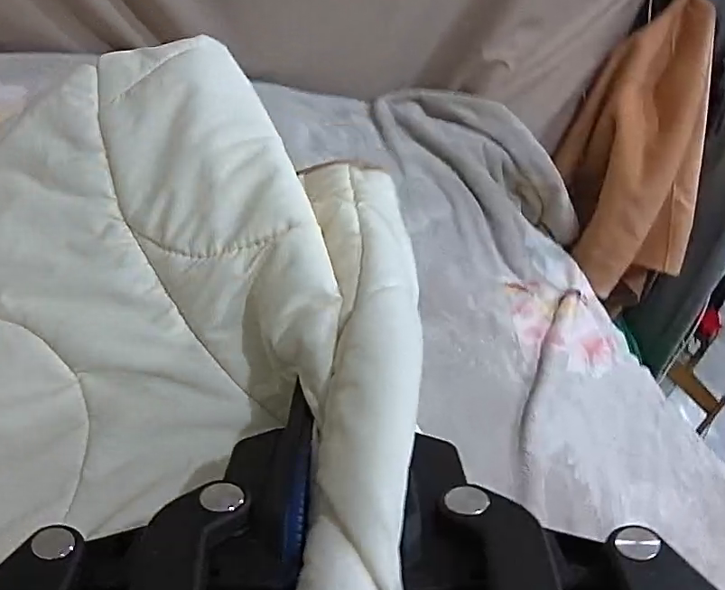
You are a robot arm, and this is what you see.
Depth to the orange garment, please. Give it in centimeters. About 74.7 cm.
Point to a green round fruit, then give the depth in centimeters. I'd need a view that shows the green round fruit, and this one doesn't.
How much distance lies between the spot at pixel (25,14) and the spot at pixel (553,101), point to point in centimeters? About 72.9 cm.
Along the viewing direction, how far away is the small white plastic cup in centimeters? I don't see the small white plastic cup anywhere in the frame.
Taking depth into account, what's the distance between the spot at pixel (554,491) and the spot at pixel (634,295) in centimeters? About 59.6 cm.
